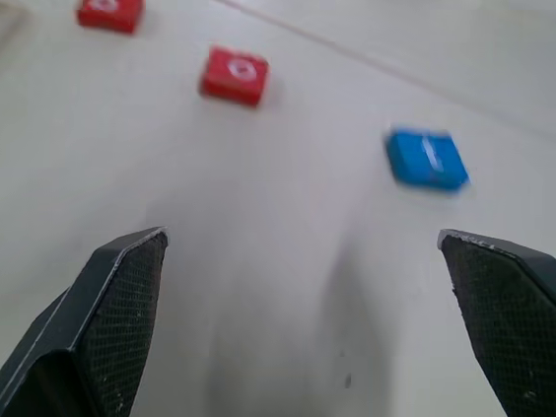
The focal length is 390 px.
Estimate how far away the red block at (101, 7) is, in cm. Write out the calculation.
Real size ~ 3.1 cm
Endpoints: (80, 4), (141, 14)
Size in pixels = sqrt((141 - 80)**2 + (14 - 4)**2) = 62 px
Depth = focal length * real size / size in pixels = 390 * 3.1 / 62 = 19.5 cm
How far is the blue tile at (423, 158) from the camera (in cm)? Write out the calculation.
Real size ~ 3.5 cm
Endpoints: (388, 155), (462, 163)
Size in pixels = sqrt((462 - 388)**2 + (163 - 155)**2) = 74 px
Depth = focal length * real size / size in pixels = 390 * 3.5 / 74 = 18.4 cm
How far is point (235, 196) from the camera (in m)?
0.15
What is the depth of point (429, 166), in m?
0.17
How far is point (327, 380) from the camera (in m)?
0.11
